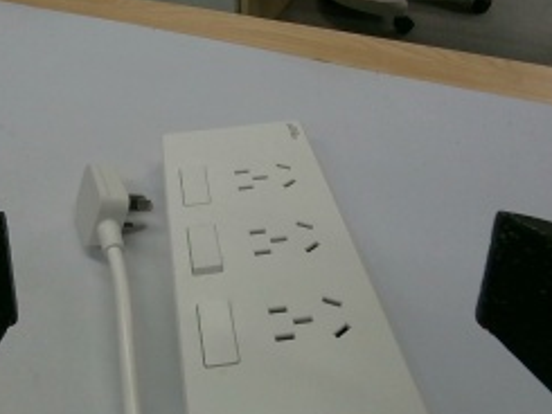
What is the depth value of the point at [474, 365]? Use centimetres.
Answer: 22.6 centimetres
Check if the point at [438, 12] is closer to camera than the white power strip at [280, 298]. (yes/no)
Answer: No
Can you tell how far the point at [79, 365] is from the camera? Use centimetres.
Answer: 20.8 centimetres
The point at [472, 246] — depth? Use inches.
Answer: 10.8 inches
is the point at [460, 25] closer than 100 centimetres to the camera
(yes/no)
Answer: No
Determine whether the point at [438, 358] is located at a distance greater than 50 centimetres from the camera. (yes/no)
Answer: No
